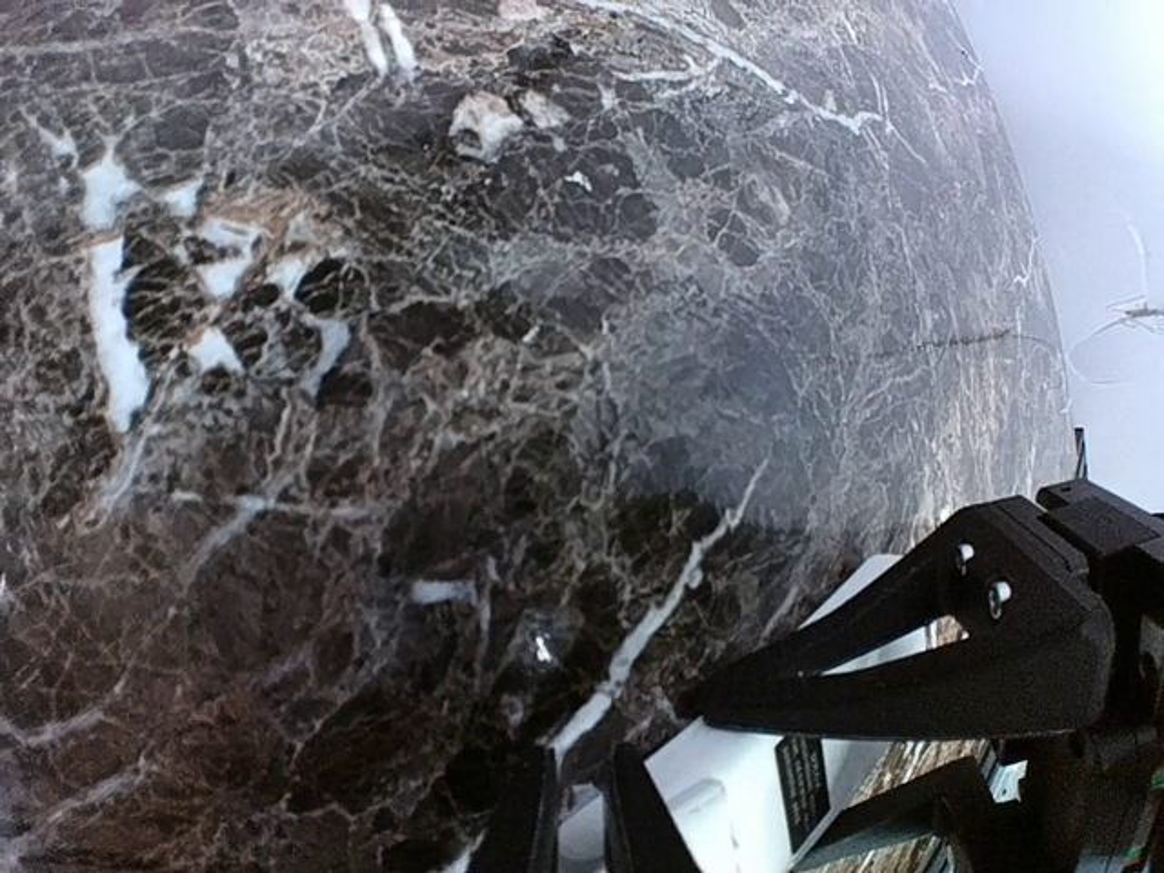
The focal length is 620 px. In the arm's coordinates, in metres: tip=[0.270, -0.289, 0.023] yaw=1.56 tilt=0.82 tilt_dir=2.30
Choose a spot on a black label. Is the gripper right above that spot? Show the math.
Black label: at (797, 753)
Going straight down, the gripper lands at: (538, 747)
Gap right in the picture ≈ 0.055 m
Gap up in the picture ≈ -0.013 m
Picture right, in the arm's axes = (cos(yaw), sin(yaw)) = (cos(1.56), sin(1.56)) = (0.011, 1.000)
Picture up, in the arm's axes = (-sin(yaw), cos(yaw)) = (-1.000, 0.011)
Move = gap right · picture right + gap up · picture up = 0.055 · (0.011, 1.000) + (-0.013) · (-1.000, 0.011) = (0.014, 0.055) m
Goal = tip + move = (0.270, -0.289) + (0.014, 0.055) = (0.284, -0.234) m
Length of the move = √(0.014² + 0.055²) = 0.057 m
Lined up (within 0.02 m)? 0.057 ≥ 0.02, so no
